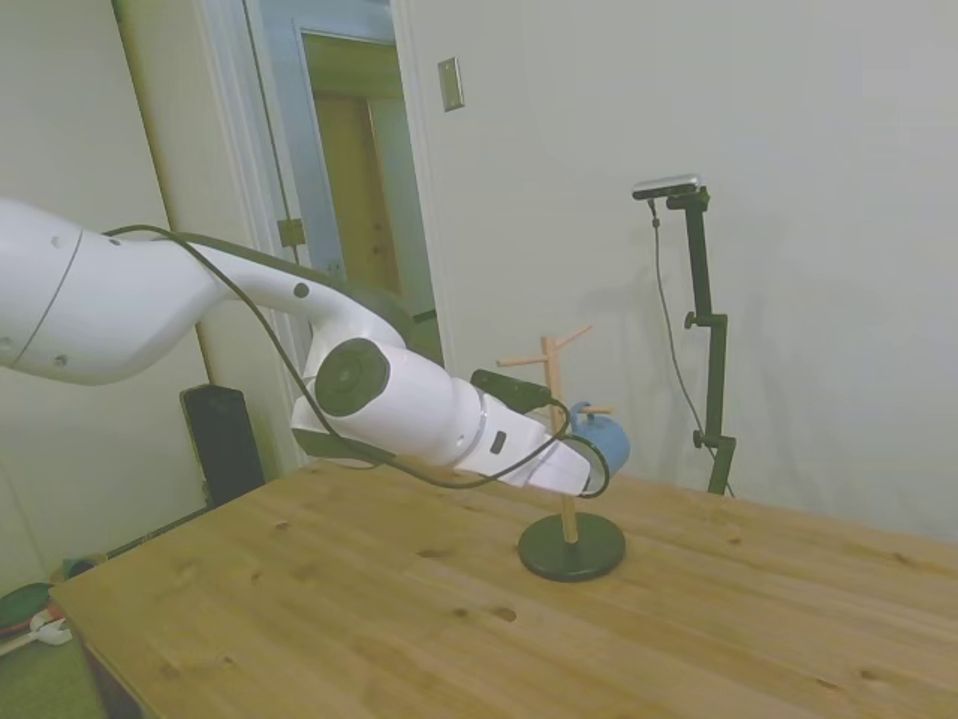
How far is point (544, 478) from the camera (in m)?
0.55
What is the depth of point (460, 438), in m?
0.53
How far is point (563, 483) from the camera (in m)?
0.56
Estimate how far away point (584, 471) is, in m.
0.58
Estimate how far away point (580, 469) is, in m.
0.57
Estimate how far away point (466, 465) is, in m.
0.55
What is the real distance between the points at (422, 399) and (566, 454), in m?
0.16
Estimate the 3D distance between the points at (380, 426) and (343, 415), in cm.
3.1
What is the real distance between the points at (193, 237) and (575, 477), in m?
0.40
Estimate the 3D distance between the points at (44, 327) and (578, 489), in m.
0.45
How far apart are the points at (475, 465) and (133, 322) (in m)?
0.30
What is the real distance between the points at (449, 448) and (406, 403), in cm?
8.0
